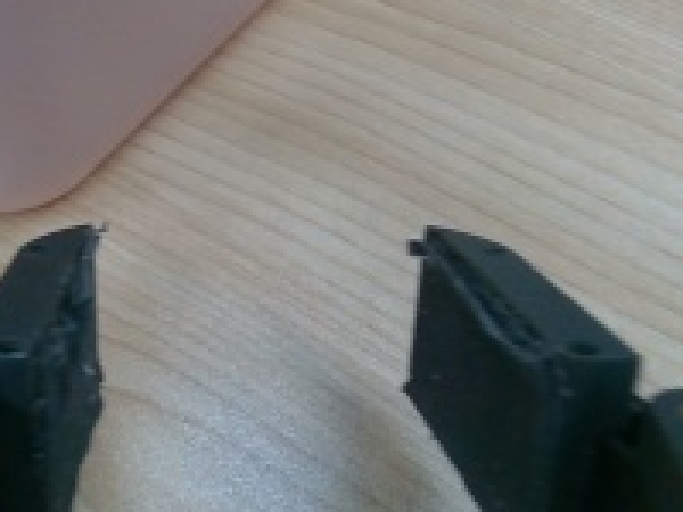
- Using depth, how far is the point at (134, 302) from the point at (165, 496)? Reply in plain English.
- Measured point to point, the point at (134, 302) and the point at (165, 496) are 3.6 centimeters apart.
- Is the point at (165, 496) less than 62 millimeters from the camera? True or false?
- False
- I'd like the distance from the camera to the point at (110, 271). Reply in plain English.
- In camera coordinates, the point at (110, 271) has a depth of 13.5 centimeters.
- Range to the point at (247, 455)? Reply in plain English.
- The depth of the point at (247, 455) is 12.2 centimeters.
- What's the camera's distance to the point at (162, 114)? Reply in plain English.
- The point at (162, 114) is at a depth of 15.6 centimeters.
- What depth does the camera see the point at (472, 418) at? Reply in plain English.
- The point at (472, 418) sits 8.9 centimeters from the camera.
